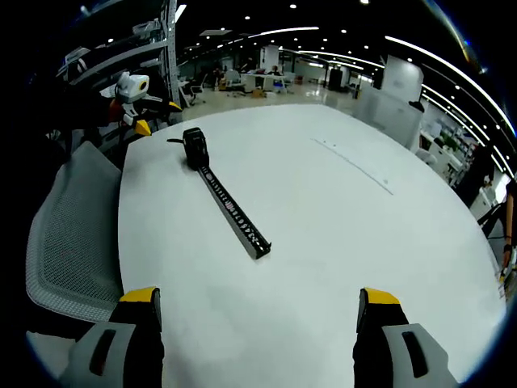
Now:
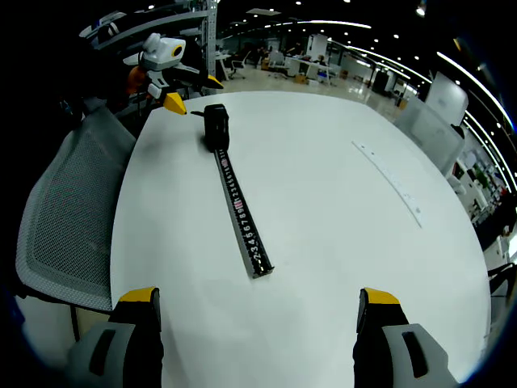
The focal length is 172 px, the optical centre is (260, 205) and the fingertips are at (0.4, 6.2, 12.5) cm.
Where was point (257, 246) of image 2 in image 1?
[253, 233]
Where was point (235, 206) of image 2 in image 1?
[227, 207]
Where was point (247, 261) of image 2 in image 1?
[247, 245]
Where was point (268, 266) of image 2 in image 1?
[266, 244]
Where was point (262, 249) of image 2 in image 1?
[257, 233]
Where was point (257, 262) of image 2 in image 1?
[256, 244]
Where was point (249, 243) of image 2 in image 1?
[245, 232]
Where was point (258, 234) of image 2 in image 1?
[251, 223]
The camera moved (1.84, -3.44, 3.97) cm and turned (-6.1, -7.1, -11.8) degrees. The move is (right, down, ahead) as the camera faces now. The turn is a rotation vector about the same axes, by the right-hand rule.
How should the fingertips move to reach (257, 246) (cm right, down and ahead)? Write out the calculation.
Match in image 1: (253, 233)
Lens distortion: small
Without the rotation = (253, 233) rotated by (6.1, 7.1, 11.8) degrees = (271, 215)
Parallax in y = 215 - 246 = -31 px
Pixels from centre = 215 - 205 = 10 px
Depth = (focal length * move down - pixels from centre * move ahead) / parallax = (172 * (-3.44) - 10 * 3.97) / (-31) = (-591.68 - 39.7) / (-31) = -631.38 / (-31) = 20.4 cm
Right of the camera = (x - centre x) * depth / focal length = (257 - 260) * 20.4 / 172 = -0.4 cm
Down from the camera = (y - centre y) * depth / focal length = (246 - 205) * 20.4 / 172 = 4.9 cm
From the fingertips = (right, down, depth) - fingertips = (-0.4, 4.9, 20.4) - (0.4, 6.2, 12.5) = (-0.8, -1.3, 7.9) cm
Between the fingers? no
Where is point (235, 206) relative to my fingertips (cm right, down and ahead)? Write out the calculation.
Match in image 1: (227, 207)
Lens distortion: small
Without the rotation = (227, 207) rotated by (6.1, 7.1, 11.8) degrees = (251, 184)
Parallax in y = 184 - 206 = -22 px
Pixels from centre = 184 - 205 = -21 px
Depth = (focal length * move down - pixels from centre * move ahead) / parallax = (172 * (-3.44) - (-21) * 3.97) / (-22) = (-591.68 - (-83.37)) / (-22) = -508.31 / (-22) = 23.1 cm
Right of the camera = (x - centre x) * depth / focal length = (235 - 260) * 23.1 / 172 = -3.4 cm
Down from the camera = (y - centre y) * depth / focal length = (206 - 205) * 23.1 / 172 = 0.1 cm
From the fingertips = (right, down, depth) - fingertips = (-3.4, 0.1, 23.1) - (0.4, 6.2, 12.5) = (-3.8, -6.1, 10.6) cm
Between the fingers? no
